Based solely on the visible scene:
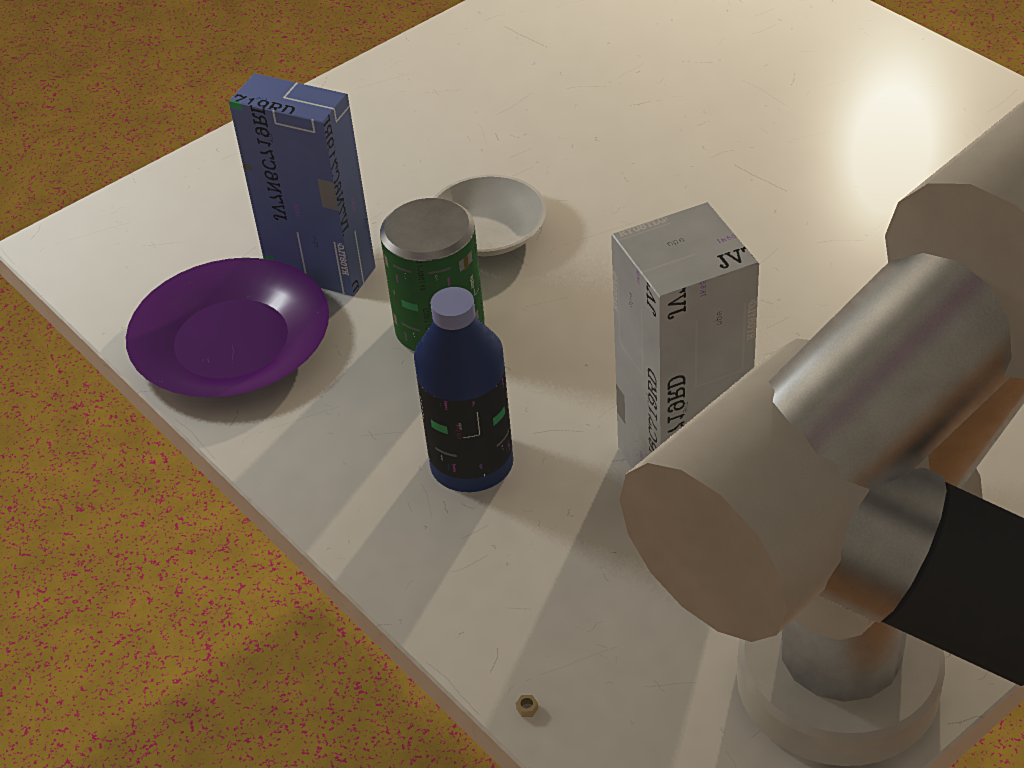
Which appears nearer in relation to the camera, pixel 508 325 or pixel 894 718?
pixel 894 718

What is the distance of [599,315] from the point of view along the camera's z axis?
1.407 m

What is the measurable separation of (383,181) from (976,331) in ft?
2.850

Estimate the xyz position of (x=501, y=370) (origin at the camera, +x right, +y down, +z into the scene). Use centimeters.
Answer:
(-0.7, -1.0, 122.0)

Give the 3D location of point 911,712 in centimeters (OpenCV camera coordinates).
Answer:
(25.1, 20.6, 107.8)

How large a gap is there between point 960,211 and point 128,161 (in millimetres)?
2394

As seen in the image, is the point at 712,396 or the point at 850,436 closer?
the point at 850,436

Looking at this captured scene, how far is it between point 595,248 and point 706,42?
322mm

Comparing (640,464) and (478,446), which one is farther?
(478,446)

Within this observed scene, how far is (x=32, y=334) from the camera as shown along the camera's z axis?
8.723ft

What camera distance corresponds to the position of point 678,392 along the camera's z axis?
1.172 m

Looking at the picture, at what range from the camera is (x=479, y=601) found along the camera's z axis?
120.7cm

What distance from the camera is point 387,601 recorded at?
3.976 ft

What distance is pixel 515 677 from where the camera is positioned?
45.62 inches

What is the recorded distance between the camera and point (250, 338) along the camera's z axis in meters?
1.409

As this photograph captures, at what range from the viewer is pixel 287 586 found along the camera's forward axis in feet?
7.454

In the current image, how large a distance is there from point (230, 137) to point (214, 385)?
1.131 ft
